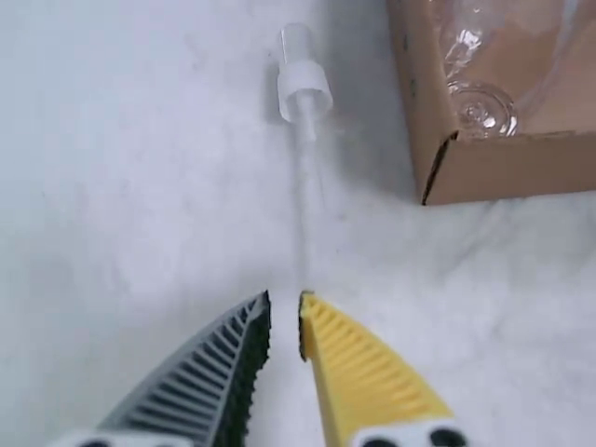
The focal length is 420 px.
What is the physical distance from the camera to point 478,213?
0.17 metres

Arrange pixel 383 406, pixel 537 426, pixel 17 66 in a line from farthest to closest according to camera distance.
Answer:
pixel 17 66 > pixel 537 426 > pixel 383 406

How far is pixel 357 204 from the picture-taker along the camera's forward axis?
6.89 inches

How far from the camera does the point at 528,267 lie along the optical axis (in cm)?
16.6

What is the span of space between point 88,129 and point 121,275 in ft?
0.23

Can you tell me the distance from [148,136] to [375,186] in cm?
10.4

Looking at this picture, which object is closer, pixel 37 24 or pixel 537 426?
pixel 537 426

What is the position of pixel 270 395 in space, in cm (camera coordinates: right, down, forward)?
(-0.7, 6.5, 15.6)

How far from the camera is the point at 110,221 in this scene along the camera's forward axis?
180 mm

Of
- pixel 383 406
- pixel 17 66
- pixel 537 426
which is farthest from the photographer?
pixel 17 66

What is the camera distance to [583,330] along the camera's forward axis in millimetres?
153

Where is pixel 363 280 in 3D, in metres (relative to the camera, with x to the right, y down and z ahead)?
(0.029, 0.024, 0.166)

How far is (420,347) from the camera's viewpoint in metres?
0.16

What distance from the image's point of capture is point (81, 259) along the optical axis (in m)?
0.18

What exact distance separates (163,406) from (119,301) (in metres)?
0.09

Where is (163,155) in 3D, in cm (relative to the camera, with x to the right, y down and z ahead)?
(-5.6, -2.8, 18.8)

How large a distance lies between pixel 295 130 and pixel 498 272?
102mm

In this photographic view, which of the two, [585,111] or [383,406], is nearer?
[383,406]

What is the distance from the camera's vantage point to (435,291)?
164 mm

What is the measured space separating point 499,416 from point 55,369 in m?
0.17

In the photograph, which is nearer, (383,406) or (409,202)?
(383,406)

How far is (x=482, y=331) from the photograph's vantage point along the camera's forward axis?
16.0cm

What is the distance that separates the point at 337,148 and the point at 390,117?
0.090ft
